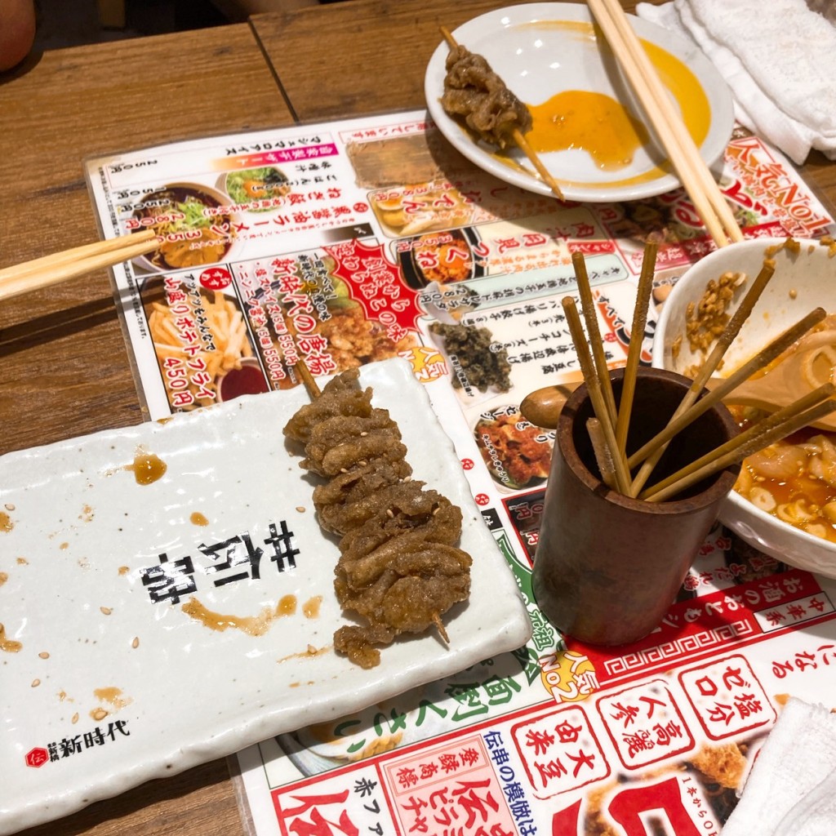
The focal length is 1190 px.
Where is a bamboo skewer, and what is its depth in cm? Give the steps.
Pixel: (708, 367)
Opposite edges: (631, 495), (771, 265)
Size in the image = √((771 − 631)² + (495 − 265)²) = 269 px
Actual size ≈ 8.6 cm
Distance from the camera = focal length × actual size ÷ size in the image = 1190 × 8.6 ÷ 269 = 38.0 cm
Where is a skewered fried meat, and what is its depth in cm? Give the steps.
Pixel: (380, 520)
Opposite edges: (335, 377), (415, 630)
Size in the image = √((415 − 335)² + (630 − 377)²) = 265 px
Actual size ≈ 9.9 cm
Distance from the camera = focal length × actual size ÷ size in the image = 1190 × 9.9 ÷ 265 = 44.5 cm
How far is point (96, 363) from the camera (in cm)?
51.9
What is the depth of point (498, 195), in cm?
60.7
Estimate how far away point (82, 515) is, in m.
0.45
